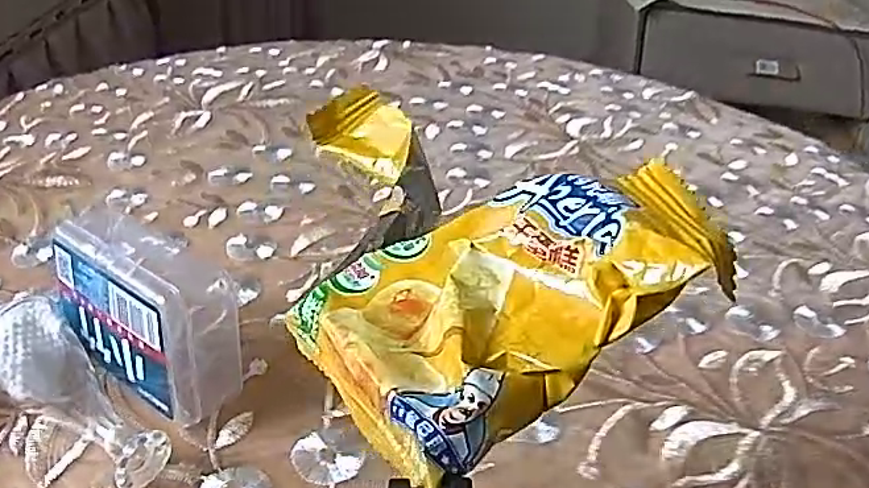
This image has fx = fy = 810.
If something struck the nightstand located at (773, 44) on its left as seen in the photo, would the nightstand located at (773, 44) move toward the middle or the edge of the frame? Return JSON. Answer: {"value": "the edge"}
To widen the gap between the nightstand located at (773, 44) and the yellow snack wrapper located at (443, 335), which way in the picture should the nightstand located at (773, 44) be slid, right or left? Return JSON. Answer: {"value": "right"}
